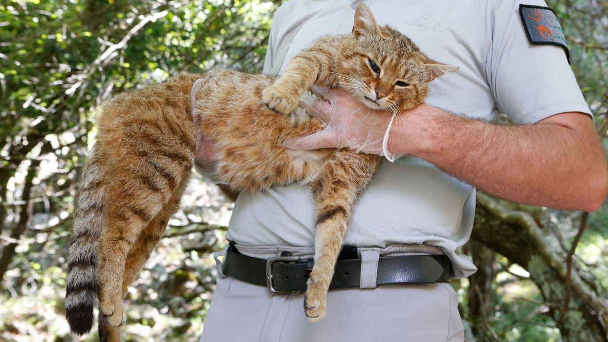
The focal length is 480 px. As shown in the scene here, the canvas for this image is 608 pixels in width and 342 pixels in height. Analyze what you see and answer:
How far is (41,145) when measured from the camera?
18.9 ft

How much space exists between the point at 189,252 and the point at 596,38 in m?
6.32

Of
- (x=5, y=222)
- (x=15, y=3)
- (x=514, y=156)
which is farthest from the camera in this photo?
(x=5, y=222)

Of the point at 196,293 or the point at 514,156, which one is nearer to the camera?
the point at 514,156

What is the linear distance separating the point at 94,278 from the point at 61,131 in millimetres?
3328

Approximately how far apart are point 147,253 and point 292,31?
57.8 inches

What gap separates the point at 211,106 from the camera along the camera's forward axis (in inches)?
99.8

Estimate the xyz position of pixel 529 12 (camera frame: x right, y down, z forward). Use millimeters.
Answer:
(909, -638, 1955)

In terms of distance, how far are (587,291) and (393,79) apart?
3.04 m

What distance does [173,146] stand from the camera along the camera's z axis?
7.89ft

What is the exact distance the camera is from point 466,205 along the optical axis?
2.20 metres

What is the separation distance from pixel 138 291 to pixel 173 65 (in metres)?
3.84

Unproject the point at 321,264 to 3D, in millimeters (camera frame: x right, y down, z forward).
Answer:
(72, 387, 2004)

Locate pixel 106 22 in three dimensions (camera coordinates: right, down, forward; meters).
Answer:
(-2.27, -1.71, 5.57)

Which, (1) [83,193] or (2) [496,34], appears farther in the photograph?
(1) [83,193]

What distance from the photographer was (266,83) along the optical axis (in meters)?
2.52

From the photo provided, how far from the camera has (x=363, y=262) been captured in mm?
1875

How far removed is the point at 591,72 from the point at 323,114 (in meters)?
4.81

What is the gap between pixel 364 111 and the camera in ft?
7.18

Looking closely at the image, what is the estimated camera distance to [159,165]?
2373mm

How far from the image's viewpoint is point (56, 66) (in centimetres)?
512

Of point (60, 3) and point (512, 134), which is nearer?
point (512, 134)

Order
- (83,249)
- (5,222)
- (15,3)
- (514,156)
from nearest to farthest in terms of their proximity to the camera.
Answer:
(514,156) < (83,249) < (15,3) < (5,222)
